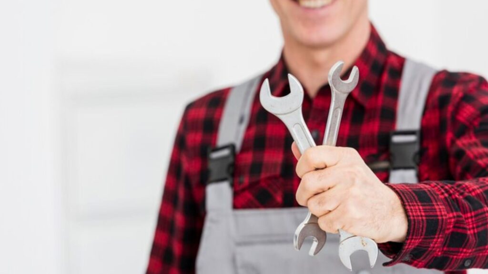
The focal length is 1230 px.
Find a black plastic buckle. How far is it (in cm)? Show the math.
Position in the image: (221, 163)
Endpoints: (217, 181), (226, 145)
Size in pixels = sqrt((226 - 217)^2 + (181 - 145)^2) = 37 px
Real size ≈ 5.6 cm
Depth = focal length * real size / size in pixels = 1230 * 5.6 / 37 = 186.2 cm
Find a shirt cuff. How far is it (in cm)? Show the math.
Position in the image: (419, 226)
Endpoints: (411, 265), (425, 184)
Size in pixels = sqrt((425 - 411)^2 + (265 - 184)^2) = 82 px
Real size ≈ 9.6 cm
Depth = focal length * real size / size in pixels = 1230 * 9.6 / 82 = 144.0 cm
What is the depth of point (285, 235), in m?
1.75
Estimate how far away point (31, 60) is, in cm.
242.6
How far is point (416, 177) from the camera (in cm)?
167.9
